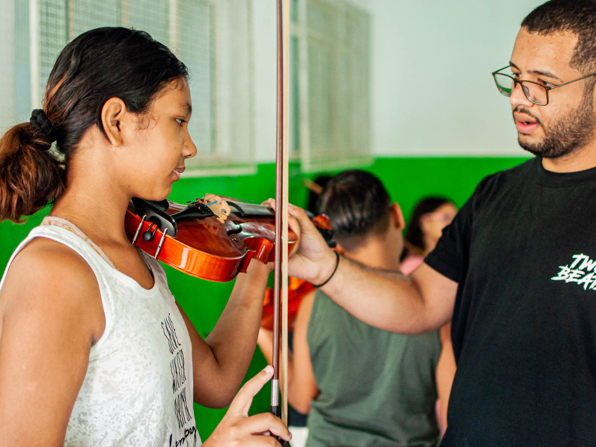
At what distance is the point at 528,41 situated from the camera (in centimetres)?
134

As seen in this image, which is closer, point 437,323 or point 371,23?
point 437,323

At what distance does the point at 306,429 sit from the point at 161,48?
232cm

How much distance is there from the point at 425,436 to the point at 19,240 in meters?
1.24

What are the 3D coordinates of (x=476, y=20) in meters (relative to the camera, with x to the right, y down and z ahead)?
(1.45, -1.66, 4.56)

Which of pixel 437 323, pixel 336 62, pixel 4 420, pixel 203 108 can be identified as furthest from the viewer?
pixel 336 62

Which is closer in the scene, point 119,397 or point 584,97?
point 119,397

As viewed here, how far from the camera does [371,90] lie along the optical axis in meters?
5.09

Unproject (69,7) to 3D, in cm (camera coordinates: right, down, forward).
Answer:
(-62, -59, 156)

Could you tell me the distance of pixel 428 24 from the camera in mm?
4800

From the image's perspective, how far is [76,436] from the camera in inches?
33.0

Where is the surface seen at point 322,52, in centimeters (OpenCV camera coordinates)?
(18, -128, 423)

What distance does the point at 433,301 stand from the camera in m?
1.55

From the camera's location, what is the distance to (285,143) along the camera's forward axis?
0.91 metres

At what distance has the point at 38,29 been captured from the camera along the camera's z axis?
4.66 feet

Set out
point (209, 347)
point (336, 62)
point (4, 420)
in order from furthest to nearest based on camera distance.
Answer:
1. point (336, 62)
2. point (209, 347)
3. point (4, 420)

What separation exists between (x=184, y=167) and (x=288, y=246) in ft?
1.16

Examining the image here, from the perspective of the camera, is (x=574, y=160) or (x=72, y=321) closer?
(x=72, y=321)

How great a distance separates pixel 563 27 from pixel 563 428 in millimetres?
903

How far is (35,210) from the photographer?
953 millimetres

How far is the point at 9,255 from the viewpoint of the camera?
132cm

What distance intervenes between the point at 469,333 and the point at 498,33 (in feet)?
12.3

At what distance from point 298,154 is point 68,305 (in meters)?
3.12
